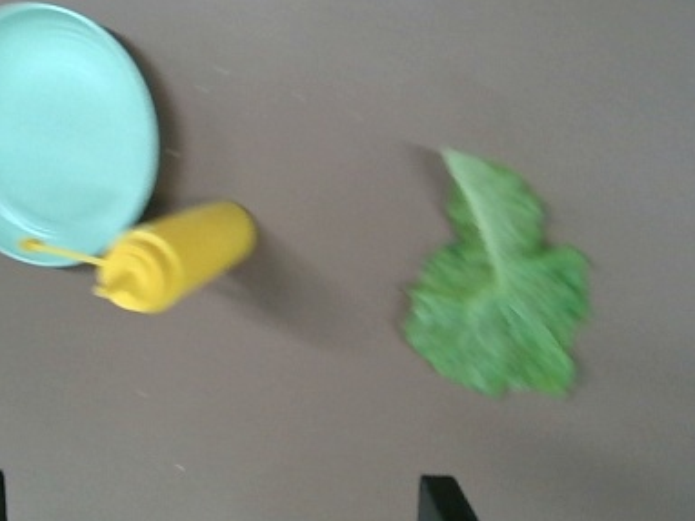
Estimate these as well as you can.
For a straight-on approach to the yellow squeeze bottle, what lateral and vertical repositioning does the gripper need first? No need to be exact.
3 centimeters left, then 2 centimeters up
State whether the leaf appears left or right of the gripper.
right
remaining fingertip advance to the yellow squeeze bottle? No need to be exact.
24 centimeters
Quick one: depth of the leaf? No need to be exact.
46 centimeters
